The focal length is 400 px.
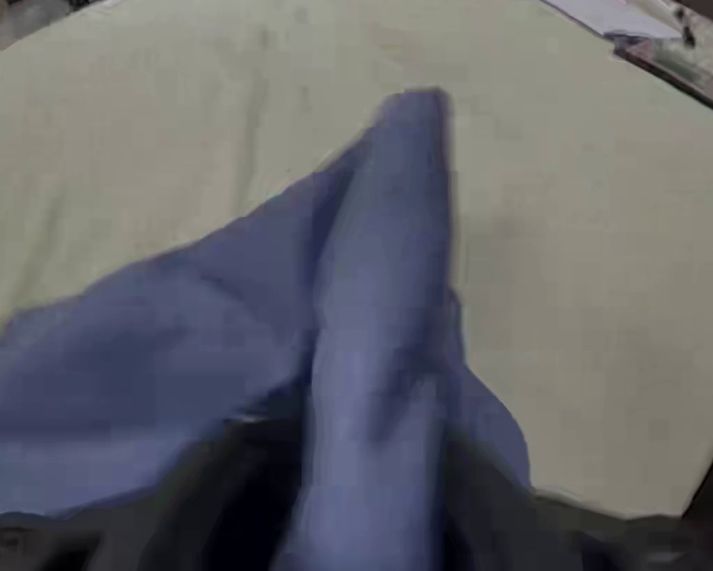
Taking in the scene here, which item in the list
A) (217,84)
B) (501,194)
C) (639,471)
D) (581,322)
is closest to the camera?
(639,471)

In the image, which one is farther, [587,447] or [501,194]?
[501,194]

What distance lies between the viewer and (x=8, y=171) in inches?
10.63

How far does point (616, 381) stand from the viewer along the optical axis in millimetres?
152

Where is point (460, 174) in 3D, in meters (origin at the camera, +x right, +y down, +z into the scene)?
(0.062, -0.064, 0.223)

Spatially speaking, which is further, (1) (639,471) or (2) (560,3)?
(2) (560,3)

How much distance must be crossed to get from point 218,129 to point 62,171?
143 millimetres

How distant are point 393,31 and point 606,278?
0.307 metres

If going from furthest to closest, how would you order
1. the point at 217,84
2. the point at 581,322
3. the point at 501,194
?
the point at 217,84
the point at 501,194
the point at 581,322

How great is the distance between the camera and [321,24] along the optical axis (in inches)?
14.17

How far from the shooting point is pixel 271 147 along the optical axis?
247mm

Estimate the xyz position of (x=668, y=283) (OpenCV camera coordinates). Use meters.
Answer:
(0.168, 0.007, 0.173)

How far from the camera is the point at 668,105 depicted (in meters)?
0.255

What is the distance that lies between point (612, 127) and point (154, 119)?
1.202ft

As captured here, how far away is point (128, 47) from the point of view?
39.7cm

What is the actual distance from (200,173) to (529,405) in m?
0.228

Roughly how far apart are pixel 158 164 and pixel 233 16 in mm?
301

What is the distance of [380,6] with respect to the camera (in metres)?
0.380

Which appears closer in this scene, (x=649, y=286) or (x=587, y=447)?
(x=587, y=447)

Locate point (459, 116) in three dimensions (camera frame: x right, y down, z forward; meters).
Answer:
(0.074, -0.115, 0.254)

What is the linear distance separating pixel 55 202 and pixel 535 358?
32.2 cm

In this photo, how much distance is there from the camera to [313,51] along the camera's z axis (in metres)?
0.324

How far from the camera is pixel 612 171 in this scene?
21.8 cm
